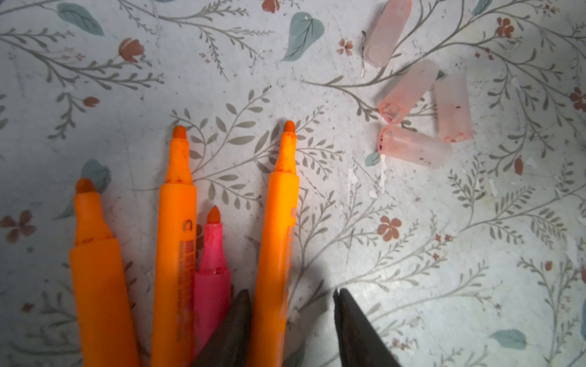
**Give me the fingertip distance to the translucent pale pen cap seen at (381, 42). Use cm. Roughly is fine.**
14 centimeters.

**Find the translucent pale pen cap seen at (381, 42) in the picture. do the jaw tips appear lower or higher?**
In the picture, the jaw tips appear lower than the translucent pale pen cap seen at (381, 42).

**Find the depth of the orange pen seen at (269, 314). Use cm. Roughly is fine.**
8 centimeters.

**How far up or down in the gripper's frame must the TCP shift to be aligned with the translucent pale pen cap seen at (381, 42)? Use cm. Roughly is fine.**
Move 10 centimeters up.

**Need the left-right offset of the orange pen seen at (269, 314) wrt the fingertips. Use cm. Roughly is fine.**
1 centimeter left.

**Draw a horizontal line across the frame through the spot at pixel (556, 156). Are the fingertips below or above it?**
The fingertips appear below the spot at pixel (556, 156) in the frame.

